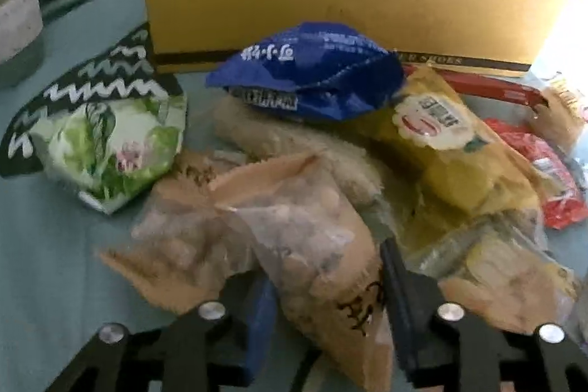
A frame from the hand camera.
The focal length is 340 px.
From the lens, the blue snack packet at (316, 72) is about 14.9 cm away.
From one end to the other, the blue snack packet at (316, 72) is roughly 8.2 cm.
